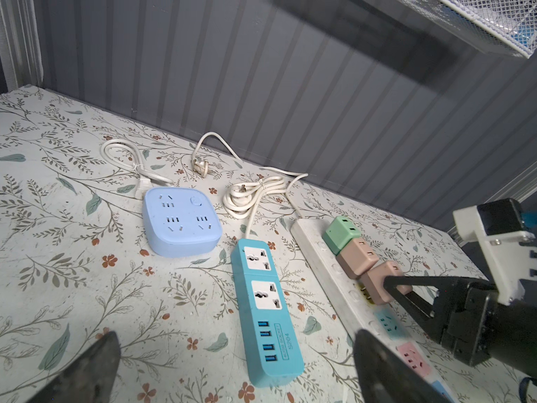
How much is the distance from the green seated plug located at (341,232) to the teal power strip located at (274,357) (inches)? Roughly 8.3 in in a straight line.
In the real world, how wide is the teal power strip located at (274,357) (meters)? My estimate is 0.056 m.
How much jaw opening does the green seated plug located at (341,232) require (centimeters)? Around 5.1 cm, I'd say.
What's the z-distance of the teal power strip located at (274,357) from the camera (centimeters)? It's about 23.5 cm away.
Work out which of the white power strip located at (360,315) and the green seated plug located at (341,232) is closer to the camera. Going with the white power strip.
